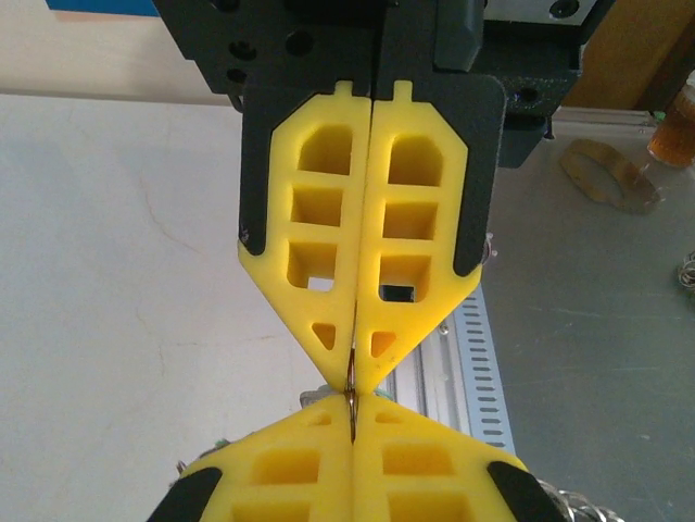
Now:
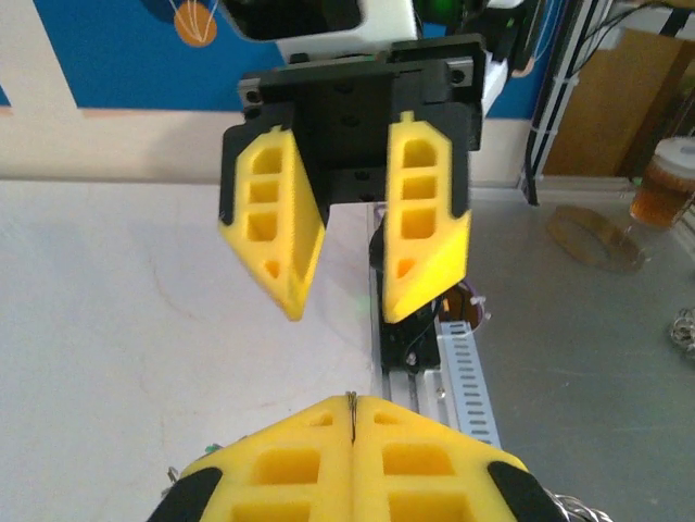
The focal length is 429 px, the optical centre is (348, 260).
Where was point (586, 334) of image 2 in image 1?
[594, 274]
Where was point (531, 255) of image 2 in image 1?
[542, 191]
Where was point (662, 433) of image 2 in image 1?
[661, 373]
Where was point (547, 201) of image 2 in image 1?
[562, 134]
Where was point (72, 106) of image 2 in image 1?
[43, 6]
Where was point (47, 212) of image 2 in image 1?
[25, 130]
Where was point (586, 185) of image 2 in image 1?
[605, 118]
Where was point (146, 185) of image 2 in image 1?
[132, 103]
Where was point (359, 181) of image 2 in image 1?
moved
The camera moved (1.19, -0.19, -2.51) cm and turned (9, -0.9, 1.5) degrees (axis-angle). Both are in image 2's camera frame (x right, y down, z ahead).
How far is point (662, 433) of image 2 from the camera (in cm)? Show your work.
Same point in image 1: (661, 373)
Lens distortion: small
Without the rotation = (661, 373) rotated by (-9, 0.9, -1.5) degrees = (693, 442)
Parallax in x = 693 - 662 = 31 px
Pixels from centre = 693 - 348 = 345 px
Depth = (focal length * move right - pixels from centre * move ahead) / parallax = (429 * 1.19 - 345 * (-2.51)) / 31 = (510.51 - (-865.95)) / 31 = 1376.46 / 31 = 44.4 cm
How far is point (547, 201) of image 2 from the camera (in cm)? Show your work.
Same point in image 1: (562, 134)
Lens distortion: small
Without the rotation = (562, 134) rotated by (-9, 0.9, -1.5) degrees = (561, 198)
Parallax in x = 561 - 547 = 14 px
Pixels from centre = 561 - 348 = 213 px
Depth = (focal length * move right - pixels from centre * move ahead) / parallax = (429 * 1.19 - 213 * (-2.51)) / 14 = (510.51 - (-534.63)) / 14 = 1045.14 / 14 = 74.7 cm
